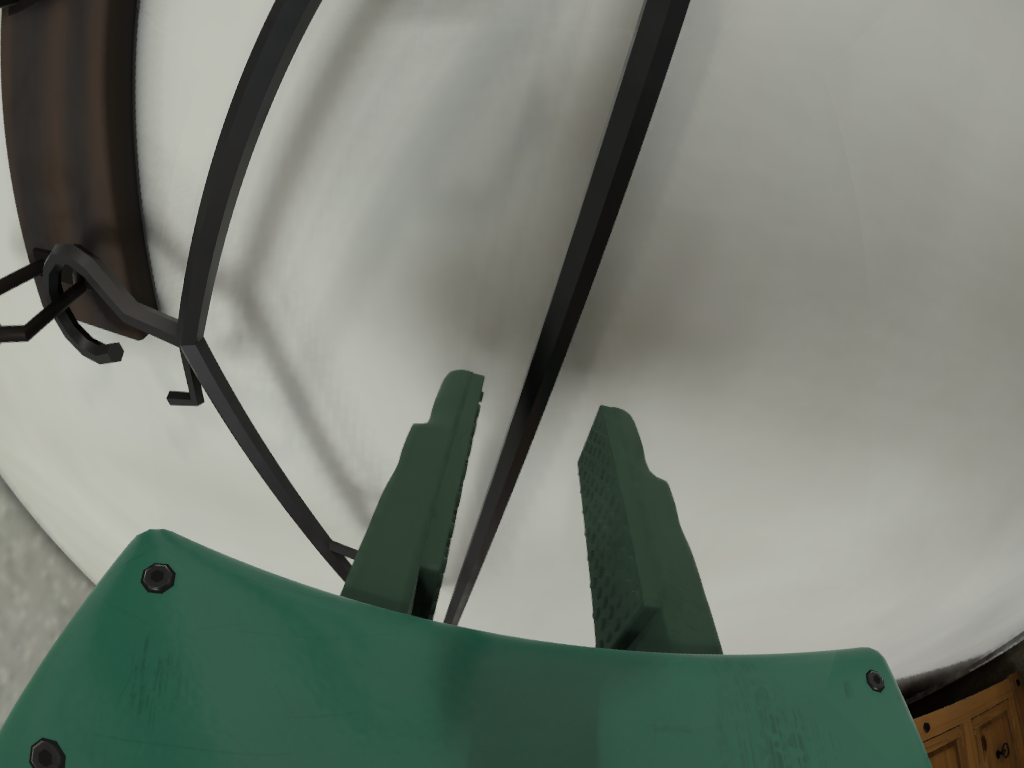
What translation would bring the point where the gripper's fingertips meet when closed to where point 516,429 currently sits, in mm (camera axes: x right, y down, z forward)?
(-6, 8, -14)

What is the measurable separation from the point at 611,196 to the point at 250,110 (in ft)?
0.28

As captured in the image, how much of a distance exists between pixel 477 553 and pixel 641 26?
0.18 meters

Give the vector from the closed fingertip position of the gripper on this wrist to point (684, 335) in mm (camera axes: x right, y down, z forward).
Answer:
(55, -23, 10)

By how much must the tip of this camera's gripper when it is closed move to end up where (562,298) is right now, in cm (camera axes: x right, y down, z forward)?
(0.5, -2.5, -4.2)

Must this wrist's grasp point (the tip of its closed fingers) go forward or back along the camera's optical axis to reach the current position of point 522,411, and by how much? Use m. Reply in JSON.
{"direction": "back", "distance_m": 0.018}

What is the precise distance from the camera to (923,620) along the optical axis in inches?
13.42

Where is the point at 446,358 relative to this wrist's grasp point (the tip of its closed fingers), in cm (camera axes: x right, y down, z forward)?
(-3.2, -1.5, 2.8)

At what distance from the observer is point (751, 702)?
0.04 meters

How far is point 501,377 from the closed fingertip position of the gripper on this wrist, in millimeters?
34

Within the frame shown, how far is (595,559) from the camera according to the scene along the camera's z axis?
3.82 inches

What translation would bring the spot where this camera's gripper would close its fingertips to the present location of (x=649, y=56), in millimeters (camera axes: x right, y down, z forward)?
(19, -66, -78)

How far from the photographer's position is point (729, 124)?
0.11 m

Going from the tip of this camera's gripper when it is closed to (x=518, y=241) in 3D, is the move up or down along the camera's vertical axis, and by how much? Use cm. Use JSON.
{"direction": "up", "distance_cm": 5.1}

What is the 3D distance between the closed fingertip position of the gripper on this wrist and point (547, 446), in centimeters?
5.7

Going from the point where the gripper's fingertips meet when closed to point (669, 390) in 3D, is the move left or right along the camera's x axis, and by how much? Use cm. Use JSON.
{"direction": "right", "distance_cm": 5.4}

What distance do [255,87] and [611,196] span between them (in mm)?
83

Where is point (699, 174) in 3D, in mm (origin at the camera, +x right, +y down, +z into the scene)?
(56, -63, 120)

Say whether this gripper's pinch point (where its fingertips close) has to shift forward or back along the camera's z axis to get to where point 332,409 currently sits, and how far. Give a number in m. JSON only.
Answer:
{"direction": "forward", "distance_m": 0.053}

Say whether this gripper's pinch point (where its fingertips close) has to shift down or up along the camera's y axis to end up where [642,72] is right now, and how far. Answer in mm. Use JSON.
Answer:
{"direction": "up", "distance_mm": 64}
